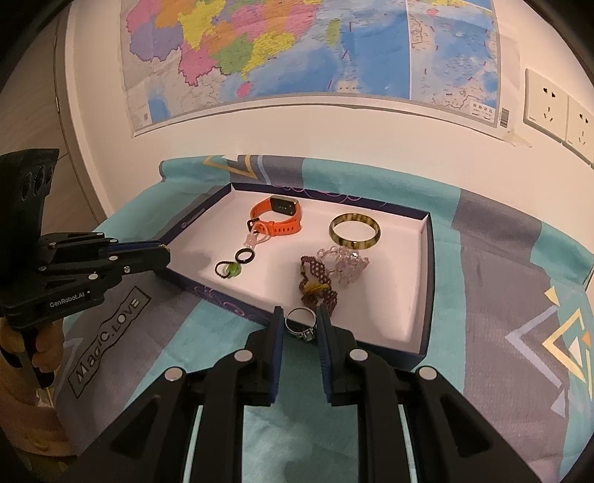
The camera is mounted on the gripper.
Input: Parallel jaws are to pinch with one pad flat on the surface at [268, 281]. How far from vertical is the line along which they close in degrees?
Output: 1
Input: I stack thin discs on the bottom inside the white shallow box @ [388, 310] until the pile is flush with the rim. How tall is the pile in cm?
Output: 2.8
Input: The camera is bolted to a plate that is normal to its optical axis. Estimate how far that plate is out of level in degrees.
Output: 50
